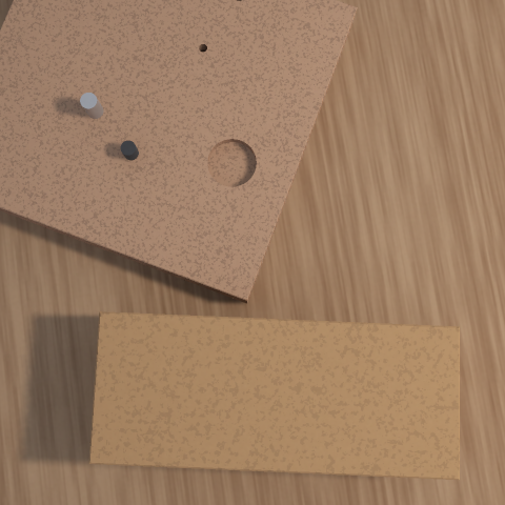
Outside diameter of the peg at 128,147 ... 8 mm
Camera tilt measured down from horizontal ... 82°
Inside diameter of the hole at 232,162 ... 26 mm
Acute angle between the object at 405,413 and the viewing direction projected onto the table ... 89°
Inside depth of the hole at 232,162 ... 6 mm
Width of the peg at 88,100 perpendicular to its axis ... 9 mm
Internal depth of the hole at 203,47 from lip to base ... 8 mm
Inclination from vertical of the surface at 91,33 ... 90°
